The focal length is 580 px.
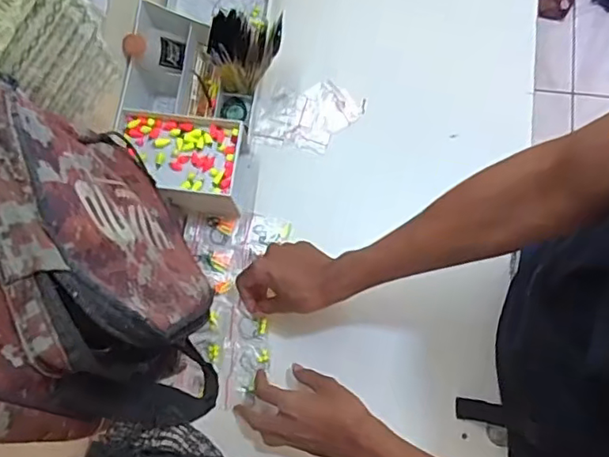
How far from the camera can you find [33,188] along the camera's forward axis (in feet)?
0.802

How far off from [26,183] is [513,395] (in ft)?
1.671

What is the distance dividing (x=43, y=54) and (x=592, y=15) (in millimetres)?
1551

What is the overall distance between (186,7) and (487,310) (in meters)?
0.568

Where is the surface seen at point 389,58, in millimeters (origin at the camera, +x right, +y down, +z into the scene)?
(144, -289, 988)

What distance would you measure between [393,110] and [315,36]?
0.644ft

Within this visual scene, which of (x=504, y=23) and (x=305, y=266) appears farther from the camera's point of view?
(x=504, y=23)

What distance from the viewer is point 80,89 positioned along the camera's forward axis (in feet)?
1.462

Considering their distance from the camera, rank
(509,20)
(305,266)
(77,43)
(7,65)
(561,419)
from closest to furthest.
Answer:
(7,65) < (77,43) < (561,419) < (305,266) < (509,20)

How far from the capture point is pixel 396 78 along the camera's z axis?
39.79 inches

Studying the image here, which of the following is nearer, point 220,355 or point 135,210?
point 135,210

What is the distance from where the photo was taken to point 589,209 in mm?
406

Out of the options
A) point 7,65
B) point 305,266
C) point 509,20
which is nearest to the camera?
point 7,65

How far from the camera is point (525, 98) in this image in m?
0.991

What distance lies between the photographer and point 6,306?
0.226 m

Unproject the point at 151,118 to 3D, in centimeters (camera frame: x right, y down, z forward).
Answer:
(-17.6, -12.7, 66.9)

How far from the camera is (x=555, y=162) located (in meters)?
0.409

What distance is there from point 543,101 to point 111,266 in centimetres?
144.4

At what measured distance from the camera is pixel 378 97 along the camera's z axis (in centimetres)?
103.9

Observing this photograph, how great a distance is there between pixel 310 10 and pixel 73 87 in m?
0.583

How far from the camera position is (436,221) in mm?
493

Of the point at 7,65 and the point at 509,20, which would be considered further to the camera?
the point at 509,20

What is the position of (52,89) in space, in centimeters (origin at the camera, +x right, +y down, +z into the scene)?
(-17.7, -9.8, 41.0)
